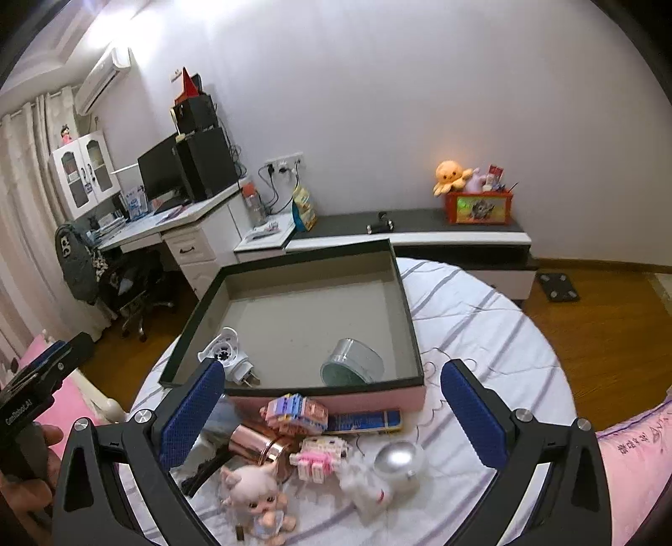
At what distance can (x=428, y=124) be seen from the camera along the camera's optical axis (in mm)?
1031

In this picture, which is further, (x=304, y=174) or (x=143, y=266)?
(x=143, y=266)

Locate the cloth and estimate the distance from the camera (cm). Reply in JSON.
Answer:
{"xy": [483, 319], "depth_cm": 28.1}

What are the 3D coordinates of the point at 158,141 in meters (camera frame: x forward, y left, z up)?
(1.364, 1.265, 1.076)

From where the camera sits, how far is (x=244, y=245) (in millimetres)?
1325

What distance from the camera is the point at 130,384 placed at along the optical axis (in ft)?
4.061

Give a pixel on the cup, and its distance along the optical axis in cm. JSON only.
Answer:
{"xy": [255, 440], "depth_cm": 19.0}

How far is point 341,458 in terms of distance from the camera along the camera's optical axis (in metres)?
0.178

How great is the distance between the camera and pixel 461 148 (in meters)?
1.054

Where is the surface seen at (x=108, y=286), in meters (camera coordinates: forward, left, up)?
(1.341, 1.581, 0.015)

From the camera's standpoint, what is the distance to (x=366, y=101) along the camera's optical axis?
1.033m

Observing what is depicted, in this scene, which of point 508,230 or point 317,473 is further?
point 508,230

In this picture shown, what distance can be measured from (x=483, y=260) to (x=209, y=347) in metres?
1.148

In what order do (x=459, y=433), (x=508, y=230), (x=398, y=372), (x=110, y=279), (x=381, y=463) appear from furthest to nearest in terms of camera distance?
(x=110, y=279) → (x=508, y=230) → (x=398, y=372) → (x=459, y=433) → (x=381, y=463)

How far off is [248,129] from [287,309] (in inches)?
53.01

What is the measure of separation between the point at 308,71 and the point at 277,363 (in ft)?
4.502

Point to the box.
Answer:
(405, 319)

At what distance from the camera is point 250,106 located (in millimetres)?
1145

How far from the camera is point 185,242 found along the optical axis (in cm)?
115.1

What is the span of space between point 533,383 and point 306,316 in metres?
0.300
